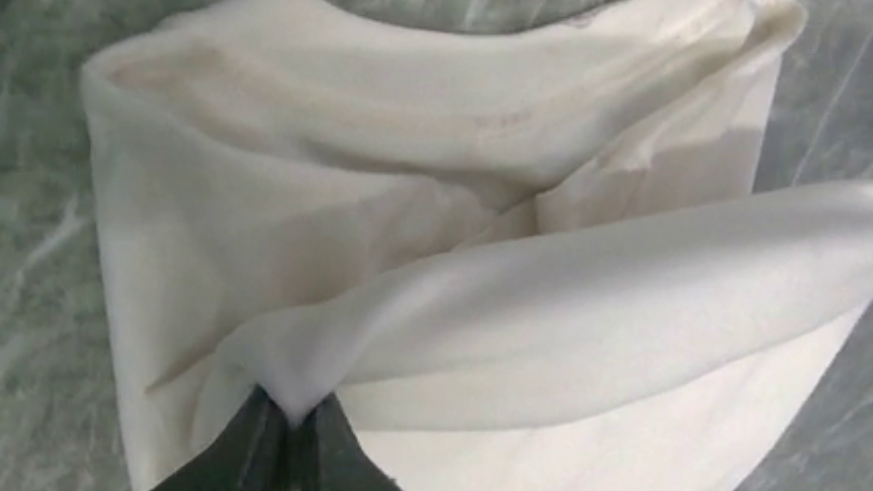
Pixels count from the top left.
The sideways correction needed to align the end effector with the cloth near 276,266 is 0.9 cm to the left.
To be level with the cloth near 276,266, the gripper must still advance 6.5 cm.
